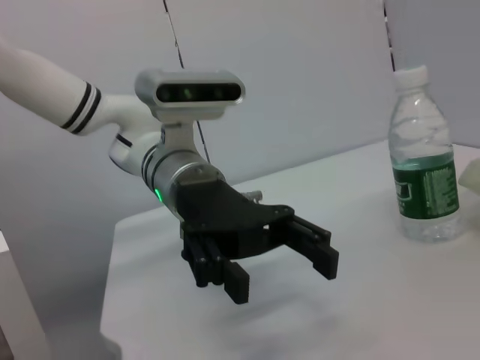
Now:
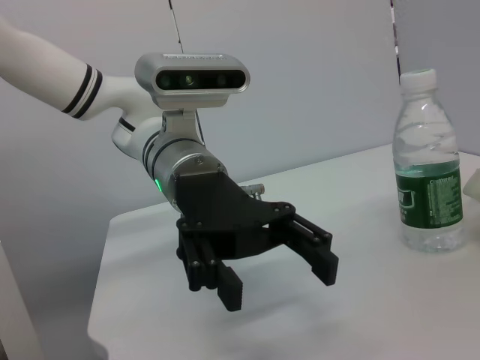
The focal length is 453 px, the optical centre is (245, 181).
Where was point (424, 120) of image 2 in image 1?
[417, 114]
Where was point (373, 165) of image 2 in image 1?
[370, 161]
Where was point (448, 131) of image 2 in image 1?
[441, 124]
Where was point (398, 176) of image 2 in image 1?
[395, 170]
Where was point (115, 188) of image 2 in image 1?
[117, 193]
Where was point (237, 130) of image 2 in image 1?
[235, 131]
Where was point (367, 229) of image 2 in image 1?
[367, 223]
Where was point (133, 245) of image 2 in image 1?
[138, 248]
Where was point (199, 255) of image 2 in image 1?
[205, 252]
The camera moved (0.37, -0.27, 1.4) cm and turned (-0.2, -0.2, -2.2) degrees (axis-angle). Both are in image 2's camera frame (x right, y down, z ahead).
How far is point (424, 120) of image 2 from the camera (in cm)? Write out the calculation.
In image 1: (417, 114)
Lens distortion: small
With the camera's turn undone = (417, 114) rotated by (0.2, 0.2, 2.2) degrees = (421, 119)
Parallax in x = 421 - 424 = -3 px, too small to triangulate
Depth: about 42.9 cm
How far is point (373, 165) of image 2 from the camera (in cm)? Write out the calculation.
In image 1: (370, 161)
Lens distortion: small
With the camera's turn undone = (370, 161) rotated by (0.2, 0.2, 2.2) degrees = (372, 164)
Parallax in x = 372 - 373 = -1 px, too small to triangulate
Depth: about 81.3 cm
